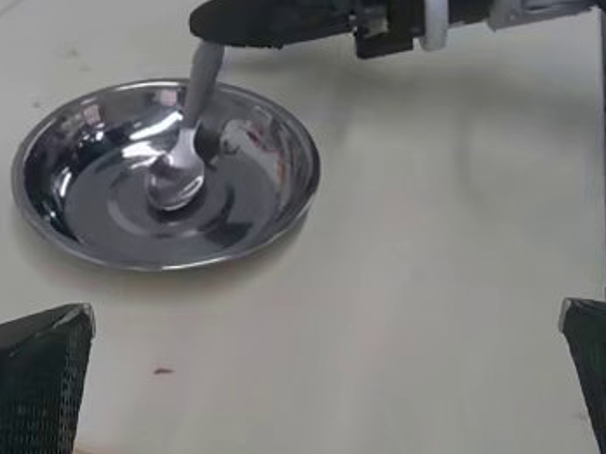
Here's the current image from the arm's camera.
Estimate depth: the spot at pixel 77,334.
0.094 metres

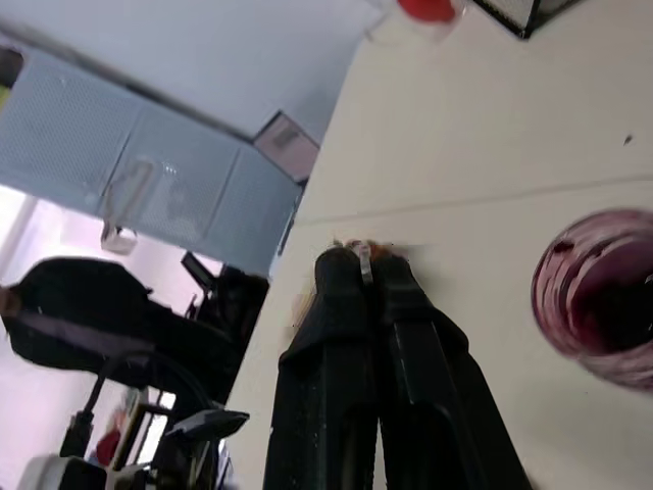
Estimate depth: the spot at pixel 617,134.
0.231 metres

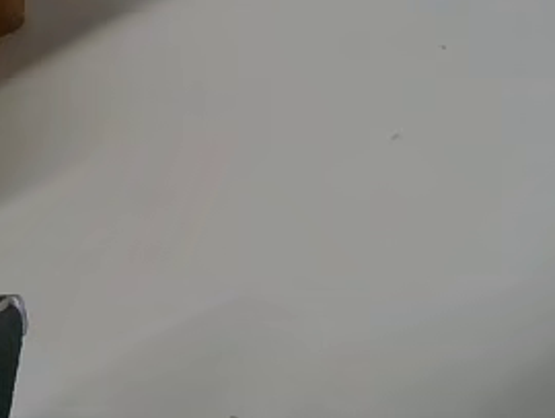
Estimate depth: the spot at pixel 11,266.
0.153 metres

